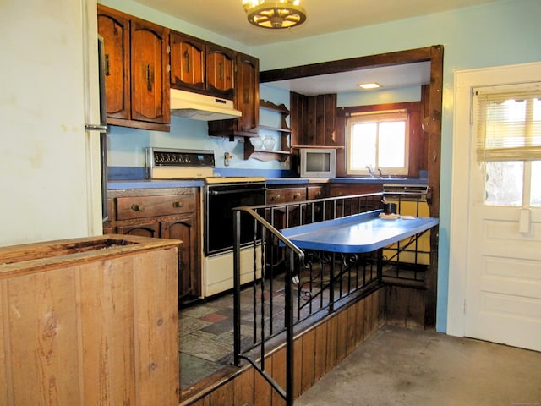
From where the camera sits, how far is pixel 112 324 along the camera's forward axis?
1.04 m

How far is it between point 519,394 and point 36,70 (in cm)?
283

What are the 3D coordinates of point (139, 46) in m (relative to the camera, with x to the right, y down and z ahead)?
(-0.95, -1.13, 3.01)

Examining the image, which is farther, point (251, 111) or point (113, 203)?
point (251, 111)

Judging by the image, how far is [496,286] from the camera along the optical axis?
3096 millimetres

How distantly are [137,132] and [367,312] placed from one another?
235cm

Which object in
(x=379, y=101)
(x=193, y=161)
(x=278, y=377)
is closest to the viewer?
(x=278, y=377)

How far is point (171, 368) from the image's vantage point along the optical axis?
1.23 m

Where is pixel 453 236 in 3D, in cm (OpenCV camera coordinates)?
(142, 26, 322)

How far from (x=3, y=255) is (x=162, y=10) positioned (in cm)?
291

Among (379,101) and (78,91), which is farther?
(379,101)

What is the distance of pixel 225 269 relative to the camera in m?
3.40

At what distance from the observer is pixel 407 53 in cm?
336

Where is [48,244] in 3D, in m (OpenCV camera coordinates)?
(-0.59, 0.11, 1.11)

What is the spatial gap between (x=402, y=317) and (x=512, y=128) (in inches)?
66.5

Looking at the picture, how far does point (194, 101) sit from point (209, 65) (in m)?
0.41

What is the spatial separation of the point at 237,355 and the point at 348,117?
179 inches

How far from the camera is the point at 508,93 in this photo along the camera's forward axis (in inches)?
117

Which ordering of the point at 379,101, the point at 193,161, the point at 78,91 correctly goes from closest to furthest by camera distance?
1. the point at 78,91
2. the point at 193,161
3. the point at 379,101

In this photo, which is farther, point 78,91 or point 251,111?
point 251,111

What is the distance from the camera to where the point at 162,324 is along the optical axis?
46.6 inches

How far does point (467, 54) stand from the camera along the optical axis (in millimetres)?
3111

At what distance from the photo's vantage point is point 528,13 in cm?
290
